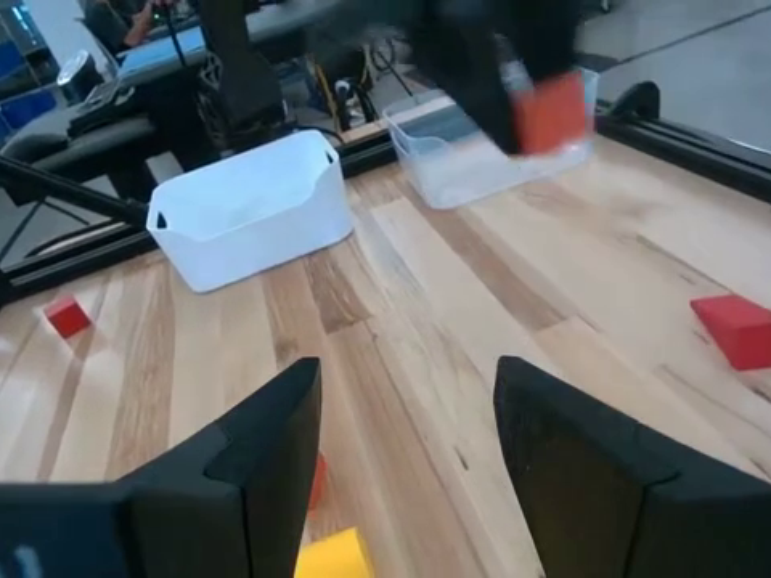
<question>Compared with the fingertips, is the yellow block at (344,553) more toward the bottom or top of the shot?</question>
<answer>bottom</answer>
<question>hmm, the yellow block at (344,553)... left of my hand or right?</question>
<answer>left</answer>
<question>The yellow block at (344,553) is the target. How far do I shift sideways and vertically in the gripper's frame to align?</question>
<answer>0.018 meters to the left / 0.143 meters down</answer>
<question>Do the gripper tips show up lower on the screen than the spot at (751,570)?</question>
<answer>no</answer>
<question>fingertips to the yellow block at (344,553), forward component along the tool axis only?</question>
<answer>about 0.089 meters</answer>
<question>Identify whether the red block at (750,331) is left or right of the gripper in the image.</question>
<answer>right</answer>
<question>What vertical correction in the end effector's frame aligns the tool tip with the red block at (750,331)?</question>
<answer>0.066 meters down</answer>
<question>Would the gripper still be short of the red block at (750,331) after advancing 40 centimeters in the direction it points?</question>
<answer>no</answer>
